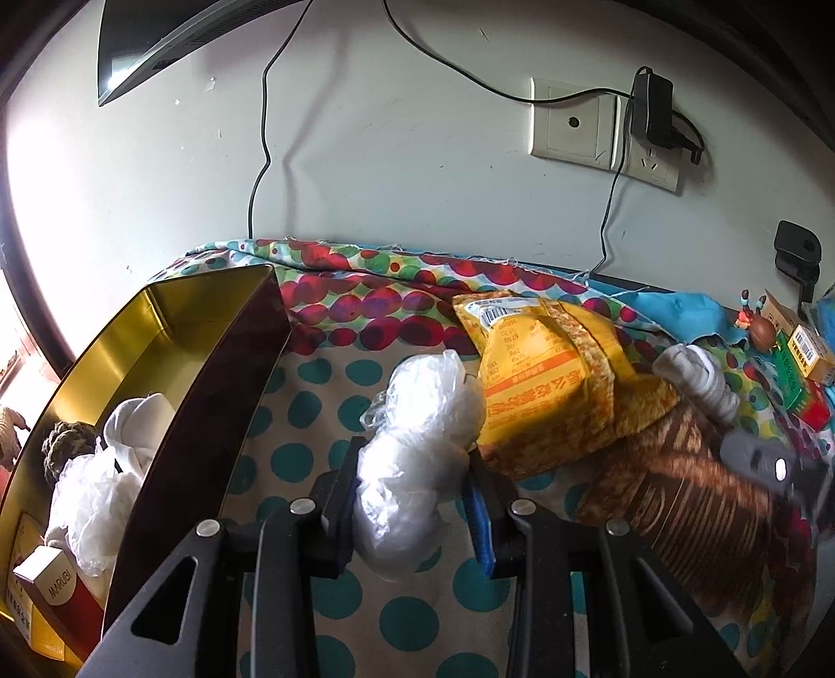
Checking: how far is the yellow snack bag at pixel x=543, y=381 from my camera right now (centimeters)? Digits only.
14
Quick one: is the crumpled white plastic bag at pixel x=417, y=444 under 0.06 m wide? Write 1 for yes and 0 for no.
1
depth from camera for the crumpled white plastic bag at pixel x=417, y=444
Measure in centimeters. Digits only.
9
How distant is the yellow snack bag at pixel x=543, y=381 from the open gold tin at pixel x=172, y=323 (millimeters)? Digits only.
308
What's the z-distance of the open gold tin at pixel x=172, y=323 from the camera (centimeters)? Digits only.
24
